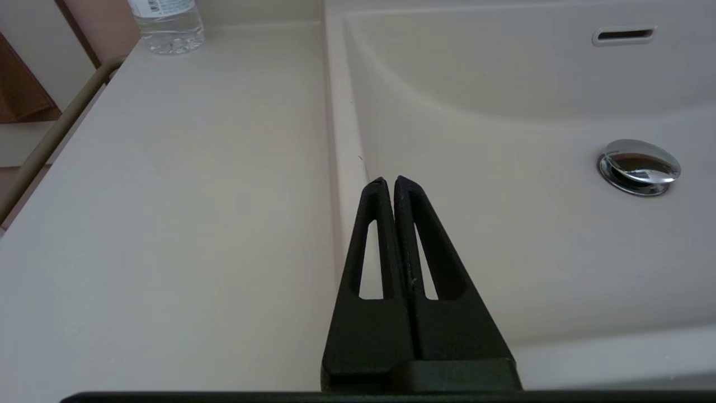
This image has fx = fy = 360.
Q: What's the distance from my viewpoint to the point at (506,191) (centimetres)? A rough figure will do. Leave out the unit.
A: 36
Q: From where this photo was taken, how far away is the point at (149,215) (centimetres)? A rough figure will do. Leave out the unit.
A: 27
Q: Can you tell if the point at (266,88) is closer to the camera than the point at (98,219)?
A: No
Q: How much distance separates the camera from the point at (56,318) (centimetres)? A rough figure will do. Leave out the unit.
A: 22
